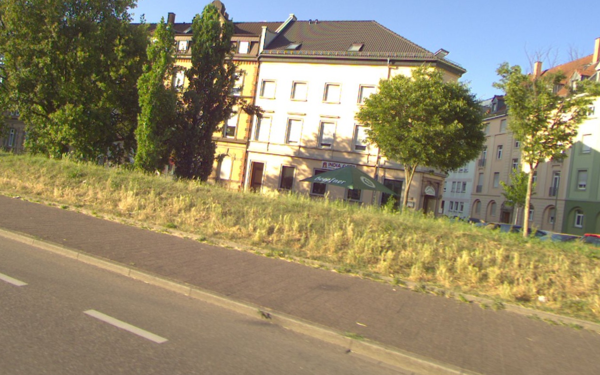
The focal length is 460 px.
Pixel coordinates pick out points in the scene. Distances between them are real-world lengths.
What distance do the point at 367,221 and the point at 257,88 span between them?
95.9 feet

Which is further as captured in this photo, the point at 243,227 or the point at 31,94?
the point at 31,94

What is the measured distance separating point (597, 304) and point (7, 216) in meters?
9.89

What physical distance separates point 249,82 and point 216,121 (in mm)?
13725

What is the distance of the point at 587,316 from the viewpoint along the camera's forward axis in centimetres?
701

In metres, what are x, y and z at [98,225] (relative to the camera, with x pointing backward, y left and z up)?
(-8.77, 3.96, -0.73)

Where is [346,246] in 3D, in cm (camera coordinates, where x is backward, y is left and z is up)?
(-888, -85, -107)

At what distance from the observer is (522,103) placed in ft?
43.9

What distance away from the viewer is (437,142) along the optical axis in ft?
65.9

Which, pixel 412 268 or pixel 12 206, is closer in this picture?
pixel 412 268

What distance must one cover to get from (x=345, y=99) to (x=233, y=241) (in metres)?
27.5

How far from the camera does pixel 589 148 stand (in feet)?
150

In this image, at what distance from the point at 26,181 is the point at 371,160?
83.7 feet

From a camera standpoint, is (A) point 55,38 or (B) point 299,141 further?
(B) point 299,141

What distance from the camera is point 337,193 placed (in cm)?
3496

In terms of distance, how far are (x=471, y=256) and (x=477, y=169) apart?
59.4 m

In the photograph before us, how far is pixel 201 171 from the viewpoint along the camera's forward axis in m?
24.3

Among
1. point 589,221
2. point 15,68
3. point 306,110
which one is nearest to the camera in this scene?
point 15,68

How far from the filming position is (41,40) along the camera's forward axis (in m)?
20.5

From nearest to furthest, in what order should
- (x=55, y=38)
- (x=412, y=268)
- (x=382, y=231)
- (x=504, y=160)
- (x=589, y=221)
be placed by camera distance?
(x=412, y=268) → (x=382, y=231) → (x=55, y=38) → (x=589, y=221) → (x=504, y=160)

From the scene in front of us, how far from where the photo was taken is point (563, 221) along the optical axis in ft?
156

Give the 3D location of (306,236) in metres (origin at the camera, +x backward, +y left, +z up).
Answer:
(-9.33, -0.11, -0.93)

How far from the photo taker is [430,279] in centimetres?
801
